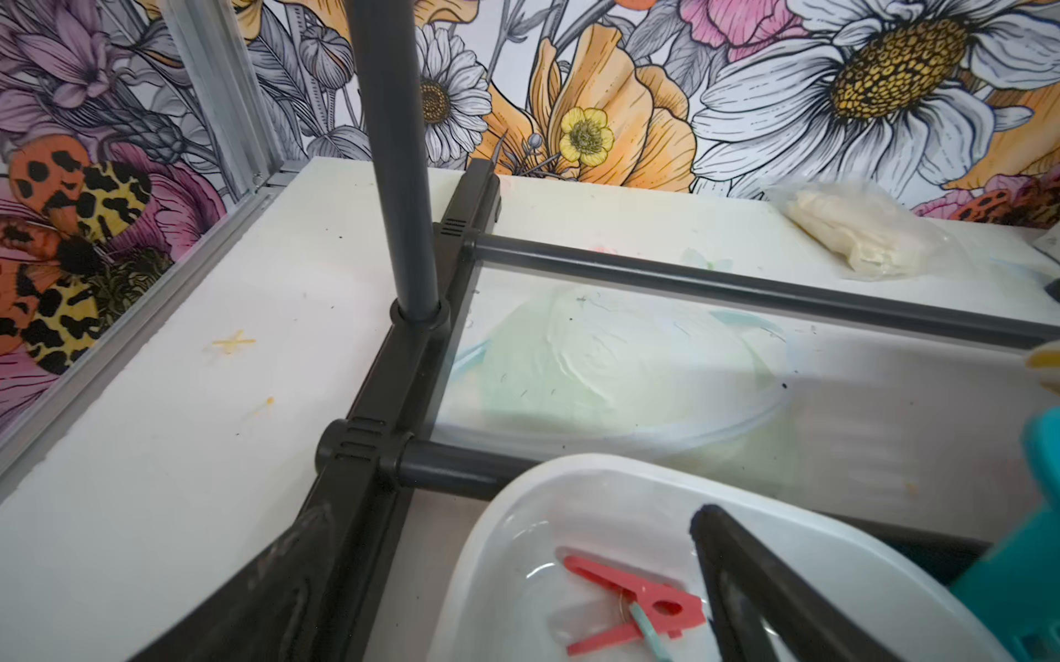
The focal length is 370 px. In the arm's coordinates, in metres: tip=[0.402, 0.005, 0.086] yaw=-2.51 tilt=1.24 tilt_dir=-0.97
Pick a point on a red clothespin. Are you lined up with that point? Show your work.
Red clothespin: pixel (639, 587)
Going straight down, the gripper lands at: (511, 560)
Gap right in the picture ≈ 0.055 m
Gap up in the picture ≈ 0.002 m
Picture right, in the arm's axes = (cos(yaw), sin(yaw)) = (cos(-2.51), sin(-2.51)) = (-0.807, -0.590)
Picture up, in the arm's axes = (-sin(yaw), cos(yaw)) = (0.590, -0.807)
Move = gap right · picture right + gap up · picture up = 0.055 · (-0.807, -0.590) + 0.002 · (0.590, -0.807) = (-0.043, -0.034) m
Target = tip + move = (0.402, 0.005) + (-0.043, -0.034) = (0.359, -0.029) m
Distance to move = √((-0.043)² + (-0.034)²) = 0.055 m
Lined up (within 0.02 m)? 0.055 ≥ 0.02, so no
